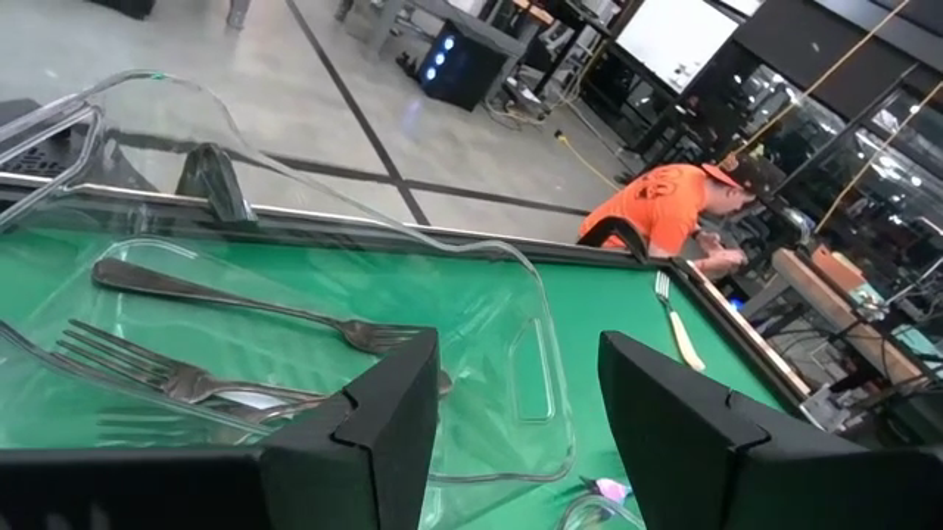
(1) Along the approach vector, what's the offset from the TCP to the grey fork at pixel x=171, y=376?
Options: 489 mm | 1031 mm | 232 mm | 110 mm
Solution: 110 mm
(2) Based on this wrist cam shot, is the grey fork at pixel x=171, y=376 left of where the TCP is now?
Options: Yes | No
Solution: Yes
